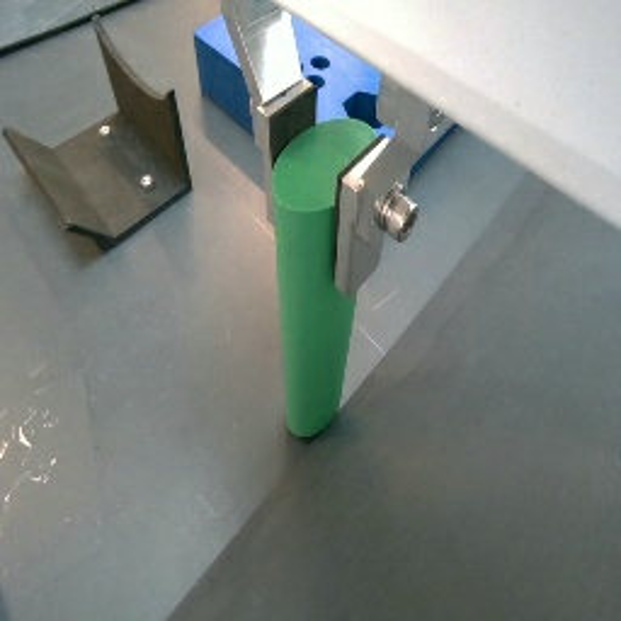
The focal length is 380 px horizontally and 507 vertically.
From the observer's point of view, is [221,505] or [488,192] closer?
[221,505]

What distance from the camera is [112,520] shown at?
0.733 ft

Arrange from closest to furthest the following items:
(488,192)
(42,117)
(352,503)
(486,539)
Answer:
(486,539)
(352,503)
(488,192)
(42,117)

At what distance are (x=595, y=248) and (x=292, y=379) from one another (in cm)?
18.5

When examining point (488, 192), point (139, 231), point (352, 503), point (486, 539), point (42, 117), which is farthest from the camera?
point (42, 117)

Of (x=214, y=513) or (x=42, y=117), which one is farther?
(x=42, y=117)

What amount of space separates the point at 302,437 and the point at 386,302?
110 mm

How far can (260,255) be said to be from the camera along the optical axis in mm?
317

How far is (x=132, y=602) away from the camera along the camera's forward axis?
8.10 inches

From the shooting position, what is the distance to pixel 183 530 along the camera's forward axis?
22.3 cm

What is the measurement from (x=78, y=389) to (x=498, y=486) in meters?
0.257

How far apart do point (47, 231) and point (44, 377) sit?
0.365ft

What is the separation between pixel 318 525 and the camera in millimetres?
184

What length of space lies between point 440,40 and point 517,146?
0.021 m

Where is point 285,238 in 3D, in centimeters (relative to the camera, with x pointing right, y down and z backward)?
(-0.7, -2.0, -13.8)

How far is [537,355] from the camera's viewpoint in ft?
0.600

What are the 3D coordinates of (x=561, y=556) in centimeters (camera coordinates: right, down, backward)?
(7.9, 5.6, -11.4)

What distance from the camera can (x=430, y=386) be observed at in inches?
8.41

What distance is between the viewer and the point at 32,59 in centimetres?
43.6

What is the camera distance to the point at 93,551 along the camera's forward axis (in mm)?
216

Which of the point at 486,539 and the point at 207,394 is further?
the point at 207,394

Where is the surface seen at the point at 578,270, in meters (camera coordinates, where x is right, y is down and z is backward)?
(0.156, -0.017, -0.212)

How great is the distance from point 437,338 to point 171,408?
0.594ft
